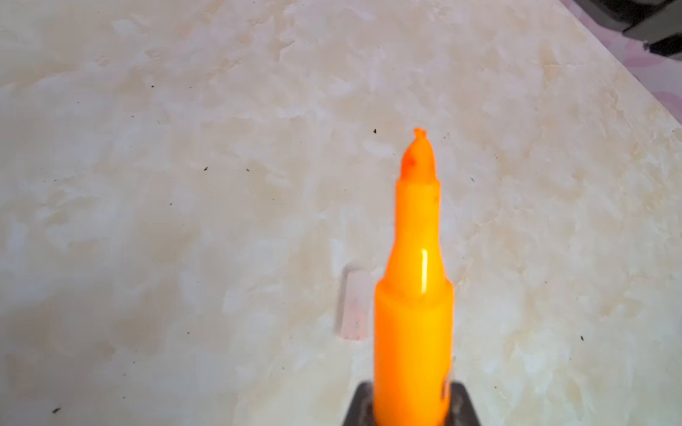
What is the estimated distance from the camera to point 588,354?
0.283 meters

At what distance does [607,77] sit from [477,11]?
17.8cm

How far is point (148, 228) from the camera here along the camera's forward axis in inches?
9.83

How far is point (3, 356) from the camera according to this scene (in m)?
0.215

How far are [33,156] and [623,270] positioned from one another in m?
0.419

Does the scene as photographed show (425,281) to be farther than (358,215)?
No

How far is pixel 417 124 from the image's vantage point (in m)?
0.327

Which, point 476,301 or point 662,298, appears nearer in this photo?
point 476,301

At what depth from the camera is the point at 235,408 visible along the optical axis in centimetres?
22.5

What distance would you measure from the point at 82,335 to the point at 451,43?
346 mm

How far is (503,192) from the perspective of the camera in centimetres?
32.2

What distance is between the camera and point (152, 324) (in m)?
0.232

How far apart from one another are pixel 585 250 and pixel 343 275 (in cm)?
21.1

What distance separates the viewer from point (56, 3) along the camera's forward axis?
0.291 m

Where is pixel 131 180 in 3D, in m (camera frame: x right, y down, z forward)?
(-0.117, -0.019, 0.258)

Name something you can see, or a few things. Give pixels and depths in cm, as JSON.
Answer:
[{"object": "orange pen", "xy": [415, 290], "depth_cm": 6.9}]

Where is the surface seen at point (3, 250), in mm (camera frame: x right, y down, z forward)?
(-160, 15, 231)

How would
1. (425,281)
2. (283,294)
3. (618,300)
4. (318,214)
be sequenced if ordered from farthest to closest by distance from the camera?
(618,300), (318,214), (283,294), (425,281)
